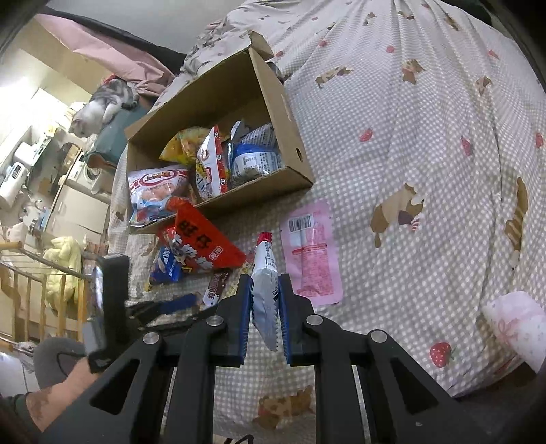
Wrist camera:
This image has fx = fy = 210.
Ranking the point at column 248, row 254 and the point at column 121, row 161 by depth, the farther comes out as the point at column 121, row 161.
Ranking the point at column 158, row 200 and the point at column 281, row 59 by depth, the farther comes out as the point at column 281, row 59.
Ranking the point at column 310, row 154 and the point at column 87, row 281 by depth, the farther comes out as the point at column 87, row 281.
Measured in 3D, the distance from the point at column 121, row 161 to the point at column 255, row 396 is 27.2in.
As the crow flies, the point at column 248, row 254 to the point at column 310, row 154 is 5.9in.
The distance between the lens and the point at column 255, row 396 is 6.7in.
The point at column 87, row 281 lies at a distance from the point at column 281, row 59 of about 69.5in.
